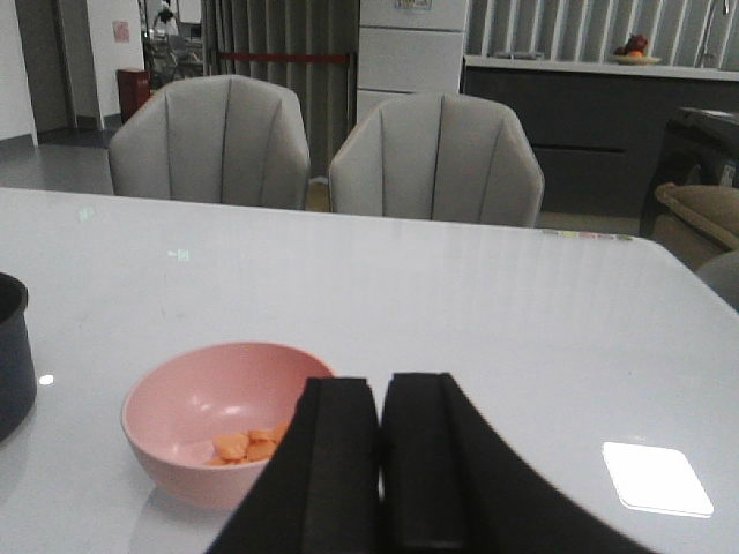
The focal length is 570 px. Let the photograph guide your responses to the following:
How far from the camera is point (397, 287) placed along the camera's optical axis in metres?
0.677

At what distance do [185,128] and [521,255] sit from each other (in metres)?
0.954

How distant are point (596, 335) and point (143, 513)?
45.6 centimetres

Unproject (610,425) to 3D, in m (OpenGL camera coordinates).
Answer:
(0.193, -0.128, -0.453)

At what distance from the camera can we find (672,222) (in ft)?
5.106

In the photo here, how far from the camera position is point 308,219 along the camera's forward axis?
0.905 metres

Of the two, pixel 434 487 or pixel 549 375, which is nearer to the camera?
pixel 434 487

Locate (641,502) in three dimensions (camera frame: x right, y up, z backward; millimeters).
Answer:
(181, -157, -377)

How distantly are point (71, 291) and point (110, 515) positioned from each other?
1.153 ft

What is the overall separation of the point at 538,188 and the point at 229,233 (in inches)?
27.44

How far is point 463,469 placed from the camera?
0.088 meters

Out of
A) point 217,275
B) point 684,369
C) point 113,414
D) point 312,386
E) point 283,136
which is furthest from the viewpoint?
point 283,136

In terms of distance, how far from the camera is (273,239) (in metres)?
0.813

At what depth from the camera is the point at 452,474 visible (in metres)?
0.090

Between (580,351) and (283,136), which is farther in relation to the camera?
(283,136)

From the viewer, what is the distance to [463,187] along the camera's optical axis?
1.335 m

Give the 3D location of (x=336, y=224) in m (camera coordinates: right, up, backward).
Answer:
(-0.046, 0.061, -0.886)

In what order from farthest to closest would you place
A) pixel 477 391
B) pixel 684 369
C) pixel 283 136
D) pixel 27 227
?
pixel 283 136 > pixel 27 227 > pixel 684 369 > pixel 477 391

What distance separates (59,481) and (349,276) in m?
0.399

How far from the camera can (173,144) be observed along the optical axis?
1404 millimetres

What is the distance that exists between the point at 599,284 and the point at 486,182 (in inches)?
24.59

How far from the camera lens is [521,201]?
123.8cm
